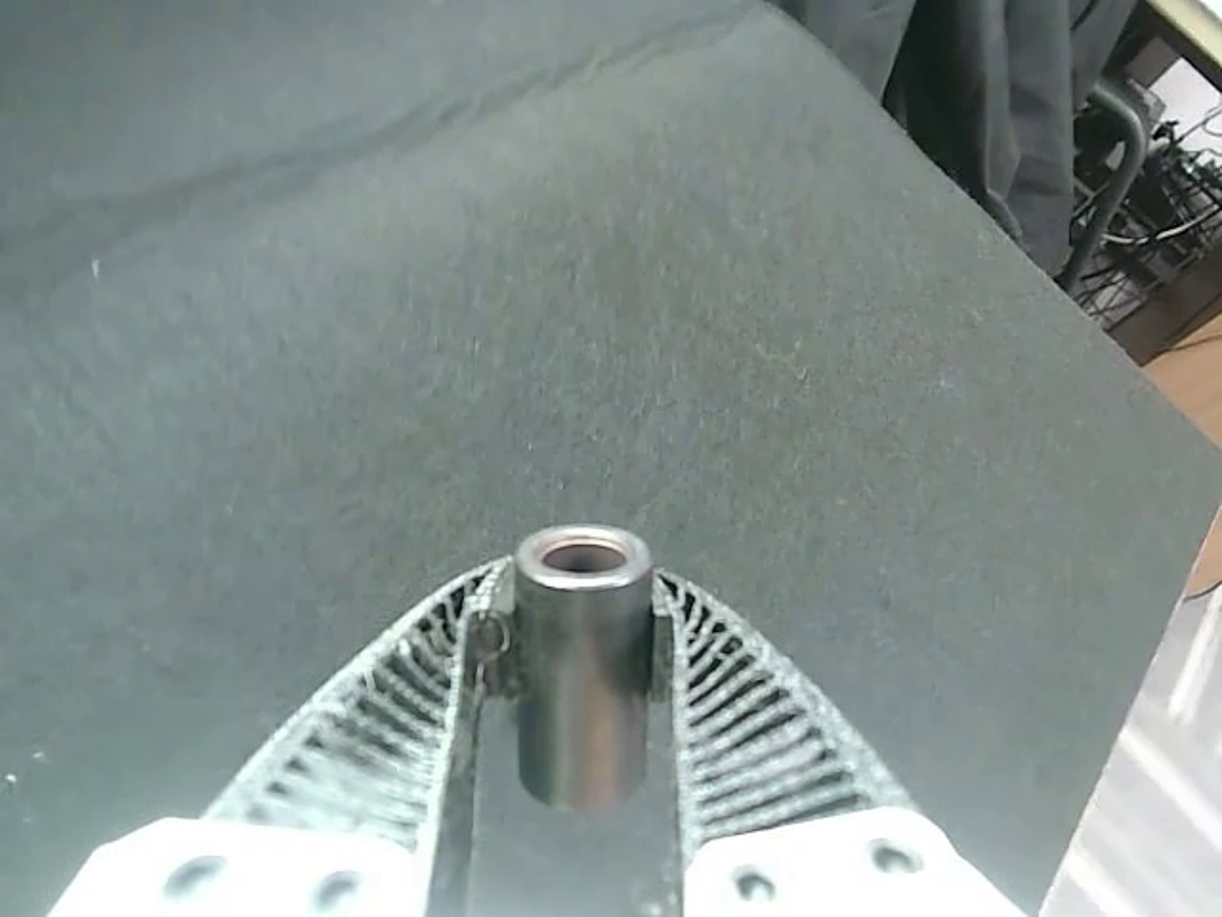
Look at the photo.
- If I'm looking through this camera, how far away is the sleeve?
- 119 mm.
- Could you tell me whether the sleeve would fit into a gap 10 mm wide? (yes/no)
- No.
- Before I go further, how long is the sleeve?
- 41 mm.
